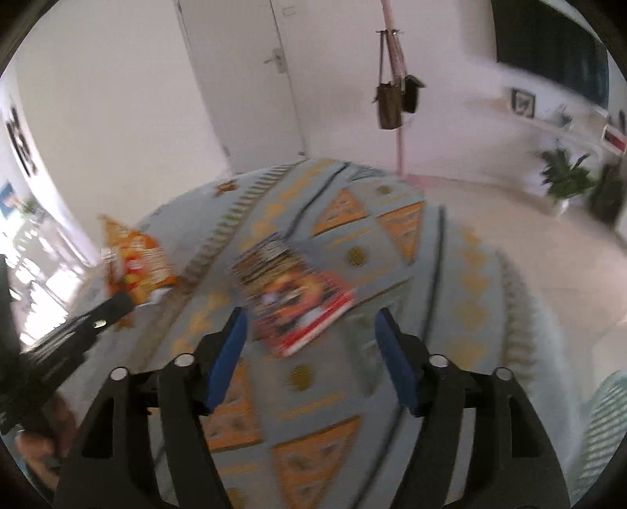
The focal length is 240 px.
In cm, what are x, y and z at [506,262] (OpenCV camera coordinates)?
(15.3, 0.6, 14.6)

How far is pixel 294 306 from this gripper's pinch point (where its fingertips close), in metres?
0.036

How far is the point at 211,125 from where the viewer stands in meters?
1.716

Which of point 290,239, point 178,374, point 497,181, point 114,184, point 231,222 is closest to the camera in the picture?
point 178,374

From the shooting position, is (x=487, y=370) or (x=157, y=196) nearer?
(x=487, y=370)

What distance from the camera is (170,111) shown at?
4.254ft

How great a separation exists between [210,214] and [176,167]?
166.8 cm

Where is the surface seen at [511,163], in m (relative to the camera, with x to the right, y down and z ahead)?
(1.374, -0.636, 1.156)

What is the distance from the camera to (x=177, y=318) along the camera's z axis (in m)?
0.170

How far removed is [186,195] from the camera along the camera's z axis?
0.963ft

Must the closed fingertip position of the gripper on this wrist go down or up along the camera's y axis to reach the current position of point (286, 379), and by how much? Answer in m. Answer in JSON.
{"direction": "down", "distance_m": 0.038}

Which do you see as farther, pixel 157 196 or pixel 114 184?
pixel 157 196

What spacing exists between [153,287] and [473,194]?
1.707m

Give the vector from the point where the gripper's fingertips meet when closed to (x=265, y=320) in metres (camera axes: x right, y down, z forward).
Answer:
(-0.034, 0.009, 0.029)

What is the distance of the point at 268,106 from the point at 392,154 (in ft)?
3.142

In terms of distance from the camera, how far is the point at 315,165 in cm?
30.1

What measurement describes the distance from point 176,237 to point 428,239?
25.1 centimetres

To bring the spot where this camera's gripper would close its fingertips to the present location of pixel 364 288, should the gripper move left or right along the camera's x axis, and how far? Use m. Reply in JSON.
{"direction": "right", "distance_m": 0.034}

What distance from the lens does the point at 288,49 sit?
1127mm

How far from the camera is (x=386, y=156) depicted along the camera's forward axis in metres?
1.543

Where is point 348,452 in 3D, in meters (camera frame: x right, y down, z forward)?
(0.019, 0.105, 0.095)

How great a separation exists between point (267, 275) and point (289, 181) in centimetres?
13.6

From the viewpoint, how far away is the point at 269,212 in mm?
238

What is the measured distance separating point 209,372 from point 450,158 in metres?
1.761

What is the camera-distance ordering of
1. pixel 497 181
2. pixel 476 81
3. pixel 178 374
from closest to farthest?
pixel 178 374
pixel 476 81
pixel 497 181

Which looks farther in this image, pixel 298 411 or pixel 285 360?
pixel 285 360

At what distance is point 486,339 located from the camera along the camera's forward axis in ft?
0.379
